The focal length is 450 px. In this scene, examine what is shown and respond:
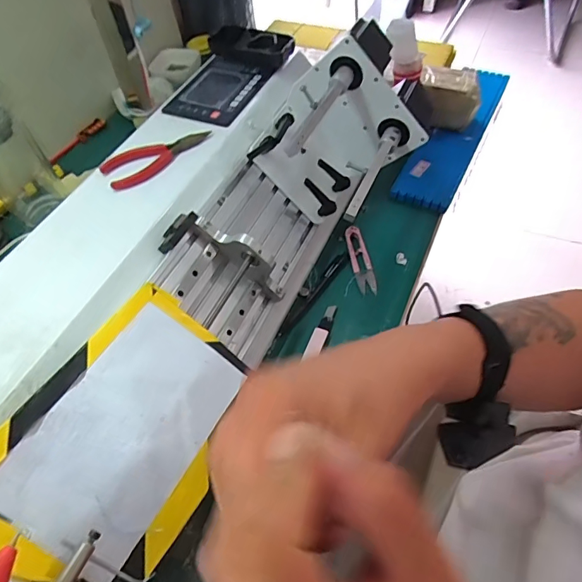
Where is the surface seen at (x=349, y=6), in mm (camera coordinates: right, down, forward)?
(229, -1109, 1770)

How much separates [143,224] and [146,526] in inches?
10.39

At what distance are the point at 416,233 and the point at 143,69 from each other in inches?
16.19

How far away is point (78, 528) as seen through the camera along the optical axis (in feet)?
1.003

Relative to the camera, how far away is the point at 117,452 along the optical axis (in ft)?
1.084

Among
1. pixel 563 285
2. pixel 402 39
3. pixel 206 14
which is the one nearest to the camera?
pixel 402 39

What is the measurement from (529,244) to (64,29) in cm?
159.7

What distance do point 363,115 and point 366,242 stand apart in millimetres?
149

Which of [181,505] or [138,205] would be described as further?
[138,205]

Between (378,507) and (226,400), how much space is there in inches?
9.45

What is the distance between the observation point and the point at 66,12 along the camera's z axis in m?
0.657

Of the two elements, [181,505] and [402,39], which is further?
[402,39]

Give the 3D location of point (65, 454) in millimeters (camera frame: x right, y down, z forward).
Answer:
(-158, 115, 319)

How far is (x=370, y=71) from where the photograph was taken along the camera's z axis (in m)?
0.456

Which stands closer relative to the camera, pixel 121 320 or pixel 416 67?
pixel 121 320

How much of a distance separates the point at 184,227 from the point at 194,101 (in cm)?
21.2

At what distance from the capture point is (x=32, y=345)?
0.367 m

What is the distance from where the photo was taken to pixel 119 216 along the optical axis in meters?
0.444

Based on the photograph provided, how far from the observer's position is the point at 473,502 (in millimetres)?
414

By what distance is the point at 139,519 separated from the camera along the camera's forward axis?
32.5 centimetres

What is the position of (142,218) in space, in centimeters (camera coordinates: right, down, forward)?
(-14.5, -7.1, 44.5)

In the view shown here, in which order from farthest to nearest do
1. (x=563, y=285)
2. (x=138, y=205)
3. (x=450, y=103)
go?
(x=563, y=285) > (x=450, y=103) > (x=138, y=205)

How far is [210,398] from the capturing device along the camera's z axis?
0.372 m
